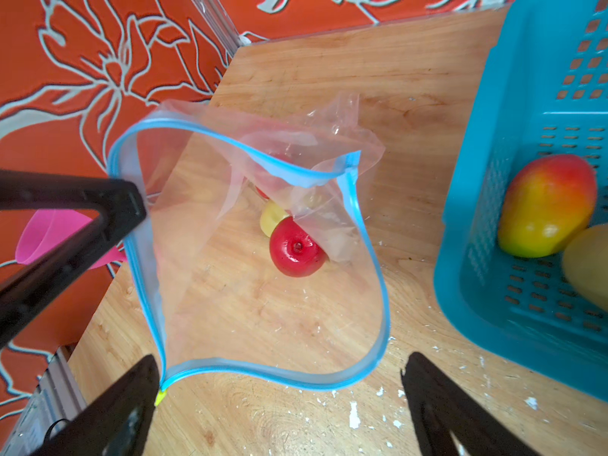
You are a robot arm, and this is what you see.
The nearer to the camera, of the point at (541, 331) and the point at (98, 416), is the point at (98, 416).
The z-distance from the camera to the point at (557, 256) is 9 inches.
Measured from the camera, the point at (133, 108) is 19 inches away.
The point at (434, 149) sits 12 inches from the camera.
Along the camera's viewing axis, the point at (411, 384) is 4 inches out.
